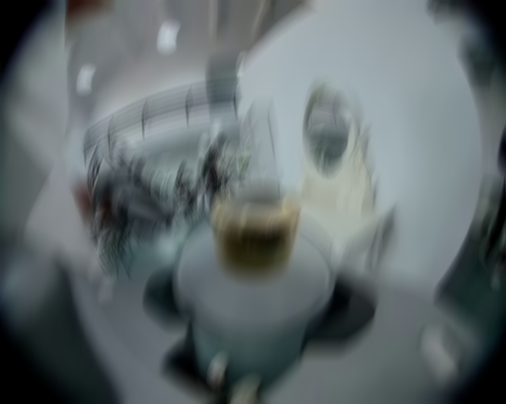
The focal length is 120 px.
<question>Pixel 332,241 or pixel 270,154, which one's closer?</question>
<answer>Pixel 332,241.</answer>
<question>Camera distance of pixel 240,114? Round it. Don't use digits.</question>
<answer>Twelve feet.</answer>
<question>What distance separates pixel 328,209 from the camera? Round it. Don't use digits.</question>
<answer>Two feet.</answer>
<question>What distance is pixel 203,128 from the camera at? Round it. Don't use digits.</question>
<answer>Twelve feet.</answer>
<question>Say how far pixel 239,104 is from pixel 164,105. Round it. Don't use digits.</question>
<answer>Nine feet.</answer>
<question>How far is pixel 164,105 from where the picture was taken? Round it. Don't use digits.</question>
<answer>Ten feet.</answer>
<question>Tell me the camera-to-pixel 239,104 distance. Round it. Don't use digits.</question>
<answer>Eleven feet.</answer>
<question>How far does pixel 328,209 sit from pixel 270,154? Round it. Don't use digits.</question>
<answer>Five feet.</answer>
